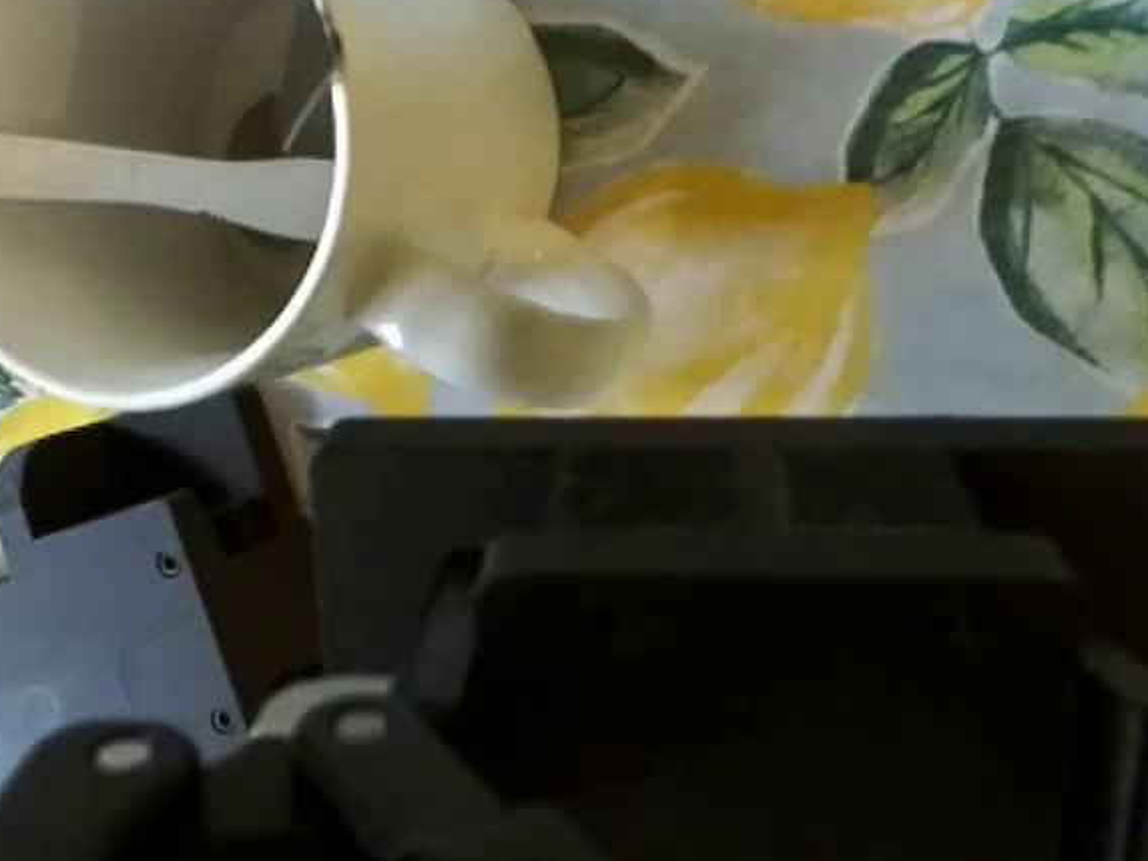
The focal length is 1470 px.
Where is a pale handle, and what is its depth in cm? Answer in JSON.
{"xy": [518, 332], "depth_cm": 22.8}
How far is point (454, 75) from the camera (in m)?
0.245
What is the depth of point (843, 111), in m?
0.282
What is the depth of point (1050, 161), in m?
0.269
